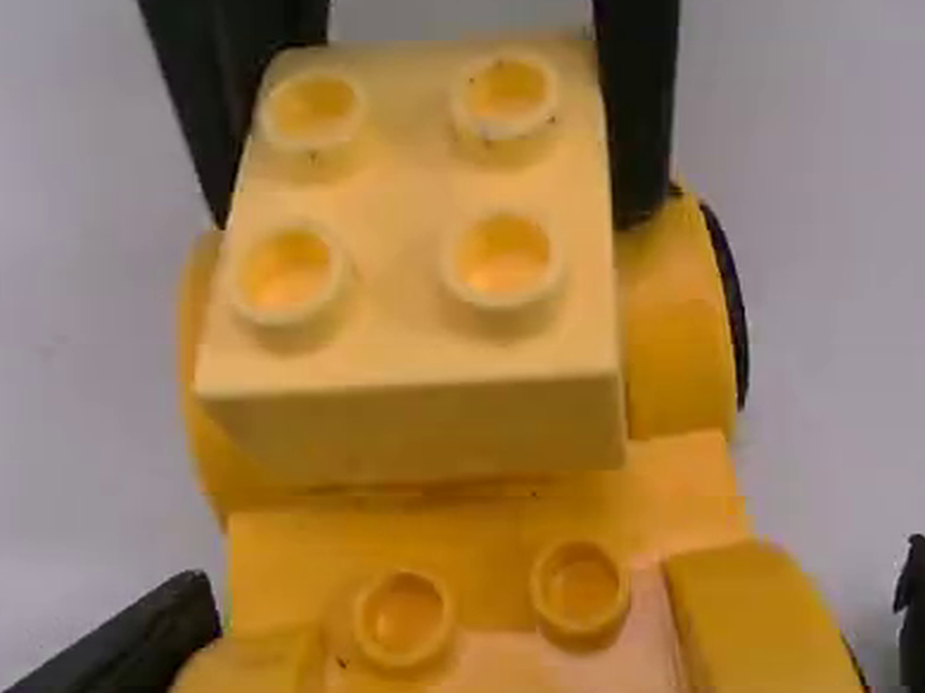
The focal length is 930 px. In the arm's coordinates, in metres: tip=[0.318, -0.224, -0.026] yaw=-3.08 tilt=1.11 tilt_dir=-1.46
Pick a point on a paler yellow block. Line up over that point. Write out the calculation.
Paler yellow block: at (418, 269)
Going straight down, the gripper lands at: (561, 613)
Offset right in the picture: about -0.007 m
Offset up in the picture: about 0.014 m
Picture right, in the arm's axes = (cos(yaw), sin(yaw)) = (cos(-3.08), sin(-3.08)) = (-0.998, -0.062)
Picture up, in the arm's axes = (-sin(yaw), cos(yaw)) = (0.062, -0.998)
Move = offset right * picture right + offset up * picture up = -0.007 * (-0.998, -0.062) + 0.014 * (0.062, -0.998) = (0.008, -0.014) m
New position = tip + move = (0.318, -0.224) + (0.008, -0.014) = (0.326, -0.238) m
Length of the move = sqrt(0.008^2 + (-0.014)^2) = 0.016 m
Already lined up (within 0.02 m)? 0.016 < 0.02, so yes
